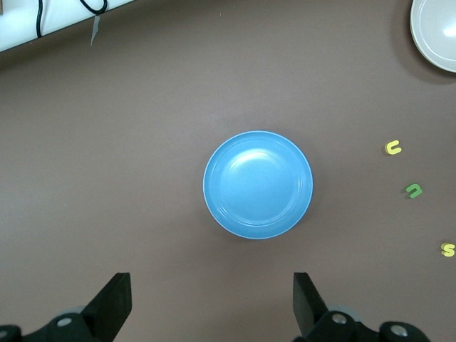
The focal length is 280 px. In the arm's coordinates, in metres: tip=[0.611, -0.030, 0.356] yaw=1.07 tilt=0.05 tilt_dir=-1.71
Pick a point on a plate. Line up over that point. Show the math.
Plate: at (258, 181)
Where the gripper would land: (234, 186)
Gap right in the picture ~ 0.046 m
Gap up in the picture ~ 0.009 m
Picture right, in the arm's axes = (cos(yaw), sin(yaw)) = (cos(1.07), sin(1.07)) = (0.480, 0.877)
Picture up, in the arm's axes = (-sin(yaw), cos(yaw)) = (-0.877, 0.480)
Move = gap right * picture right + gap up * picture up = 0.046 * (0.480, 0.877) + 0.009 * (-0.877, 0.480) = (0.014, 0.045) m
Goal = tip + move = (0.611, -0.030) + (0.014, 0.045) = (0.625, 0.015) m
Distance to move = sqrt(0.014**2 + 0.045**2) = 0.047 m
Lined up to begin with (within 0.02 m)? 0.047 >= 0.02, so no
